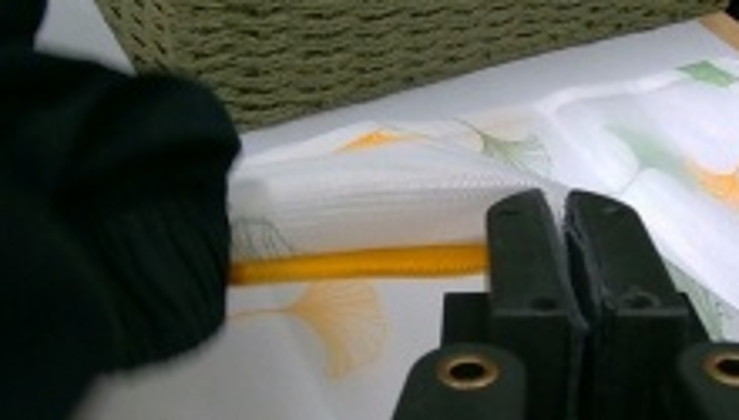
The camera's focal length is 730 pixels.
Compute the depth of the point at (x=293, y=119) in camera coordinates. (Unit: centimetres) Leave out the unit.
33.8
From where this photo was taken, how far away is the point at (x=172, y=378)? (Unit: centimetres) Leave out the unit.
24.1
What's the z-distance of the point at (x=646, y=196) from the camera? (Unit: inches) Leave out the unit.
12.9
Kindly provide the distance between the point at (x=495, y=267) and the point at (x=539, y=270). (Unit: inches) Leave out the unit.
0.2
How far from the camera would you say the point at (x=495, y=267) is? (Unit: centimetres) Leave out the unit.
8.9
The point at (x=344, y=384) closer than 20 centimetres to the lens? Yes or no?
no
